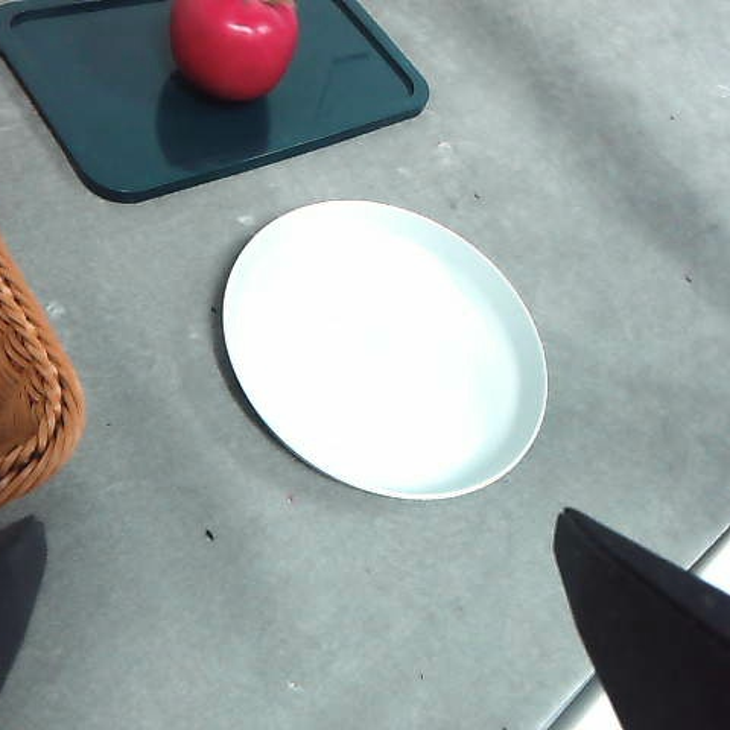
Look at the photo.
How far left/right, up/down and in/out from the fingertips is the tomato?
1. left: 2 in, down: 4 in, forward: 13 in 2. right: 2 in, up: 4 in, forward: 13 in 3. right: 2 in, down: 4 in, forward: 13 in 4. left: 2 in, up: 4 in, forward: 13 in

4

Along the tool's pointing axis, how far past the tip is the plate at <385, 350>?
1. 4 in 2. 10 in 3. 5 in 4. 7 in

2

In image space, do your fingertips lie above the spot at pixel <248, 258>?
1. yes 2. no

2

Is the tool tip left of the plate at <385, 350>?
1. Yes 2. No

1

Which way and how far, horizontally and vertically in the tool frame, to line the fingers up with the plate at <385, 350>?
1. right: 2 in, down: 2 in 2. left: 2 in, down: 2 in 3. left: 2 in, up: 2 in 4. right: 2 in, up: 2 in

1

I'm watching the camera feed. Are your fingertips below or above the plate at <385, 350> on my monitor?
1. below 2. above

1

